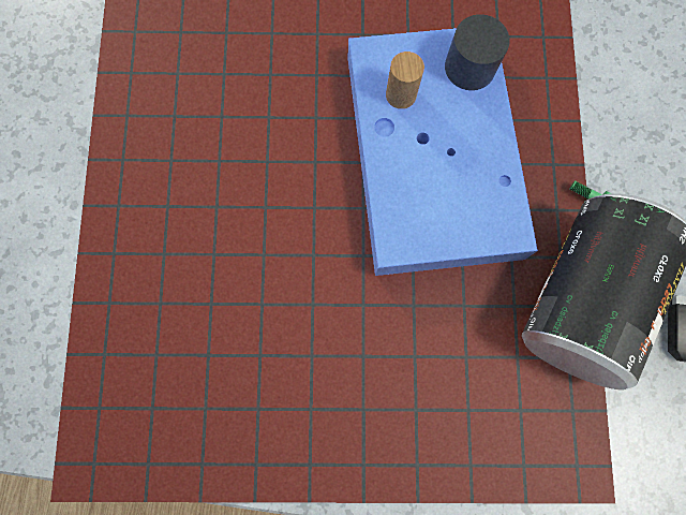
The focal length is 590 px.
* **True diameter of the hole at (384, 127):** 15 mm
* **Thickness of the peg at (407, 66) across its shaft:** 23 mm
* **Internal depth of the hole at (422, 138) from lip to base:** 16 mm
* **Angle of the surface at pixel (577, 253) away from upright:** 29 degrees
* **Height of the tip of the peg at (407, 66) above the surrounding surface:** 38 mm
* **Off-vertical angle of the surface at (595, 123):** 90 degrees
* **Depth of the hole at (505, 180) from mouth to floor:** 3 mm
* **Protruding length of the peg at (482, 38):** 36 mm
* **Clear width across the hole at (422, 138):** 9 mm
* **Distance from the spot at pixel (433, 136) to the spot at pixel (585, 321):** 164 mm
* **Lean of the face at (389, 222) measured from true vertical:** 90 degrees
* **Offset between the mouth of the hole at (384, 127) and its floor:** 4 mm
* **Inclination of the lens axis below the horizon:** 77 degrees
